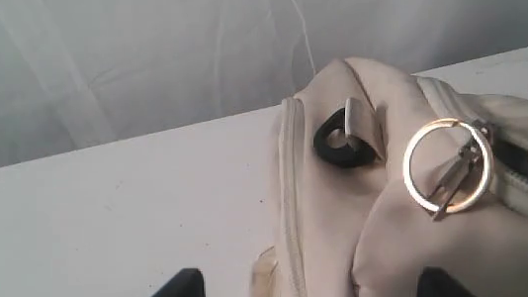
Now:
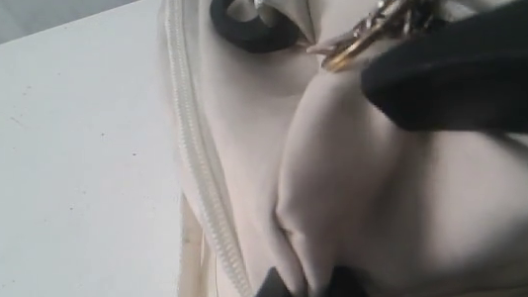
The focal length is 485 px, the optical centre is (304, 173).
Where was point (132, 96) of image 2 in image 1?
[208, 196]
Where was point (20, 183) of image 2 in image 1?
[108, 263]
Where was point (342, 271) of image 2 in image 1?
moved
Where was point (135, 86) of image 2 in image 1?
[211, 188]
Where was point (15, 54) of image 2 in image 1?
[111, 156]
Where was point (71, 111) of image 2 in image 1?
[156, 205]
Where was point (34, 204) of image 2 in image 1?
[119, 282]
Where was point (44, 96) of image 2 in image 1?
[134, 191]
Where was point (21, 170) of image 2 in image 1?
[109, 252]
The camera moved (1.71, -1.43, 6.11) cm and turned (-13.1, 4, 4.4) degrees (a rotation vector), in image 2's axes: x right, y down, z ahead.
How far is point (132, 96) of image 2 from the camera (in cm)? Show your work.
Match in image 1: (208, 196)
Lens distortion: small
Corrected for the turn = (208, 196) rotated by (13.1, -4, -4.4) degrees = (168, 93)
Disparity in x = 168 − 132 = 36 px
Pixels from centre = 168 − 304 = -136 px
Depth = (focal length × move right − pixels from centre × move ahead) / disparity = (485 × 1.71 − (-136) × 6.11) / 36 = (829.35 − (-830.96)) / 36 = 1660.31 / 36 = 46.1 cm
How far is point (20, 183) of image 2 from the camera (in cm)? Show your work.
Match in image 1: (108, 263)
Lens distortion: small
Corrected for the turn = (108, 263) rotated by (13.1, -4, -4.4) degrees = (75, 168)
Disparity in x = 75 − 20 = 55 px
Pixels from centre = 75 − 304 = -229 px
Depth = (focal length × move right − pixels from centre × move ahead) / disparity = (485 × 1.71 − (-229) × 6.11) / 55 = (829.35 − (-1399.19)) / 55 = 2228.54 / 55 = 40.5 cm
